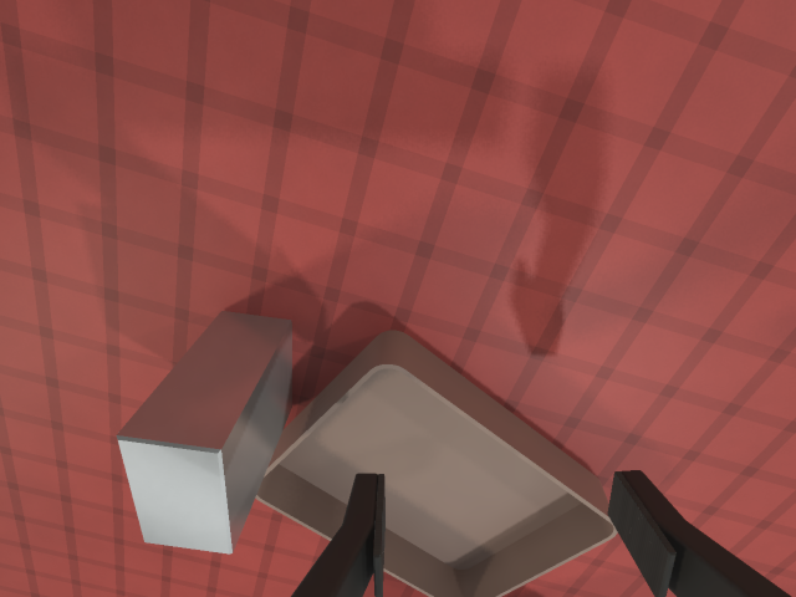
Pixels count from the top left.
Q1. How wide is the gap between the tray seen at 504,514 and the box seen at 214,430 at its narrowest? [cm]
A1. 0.5

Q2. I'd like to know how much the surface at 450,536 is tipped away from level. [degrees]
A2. 0

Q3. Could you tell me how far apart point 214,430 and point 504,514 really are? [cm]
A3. 16.4

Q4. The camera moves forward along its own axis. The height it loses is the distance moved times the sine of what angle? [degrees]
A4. 62

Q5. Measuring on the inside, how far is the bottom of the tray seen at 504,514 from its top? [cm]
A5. 2.1

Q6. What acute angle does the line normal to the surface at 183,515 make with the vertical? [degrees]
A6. 0

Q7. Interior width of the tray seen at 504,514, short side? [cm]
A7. 9.9

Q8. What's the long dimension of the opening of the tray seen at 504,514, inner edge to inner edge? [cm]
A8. 13.4

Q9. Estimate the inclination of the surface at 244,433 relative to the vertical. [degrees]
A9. 0

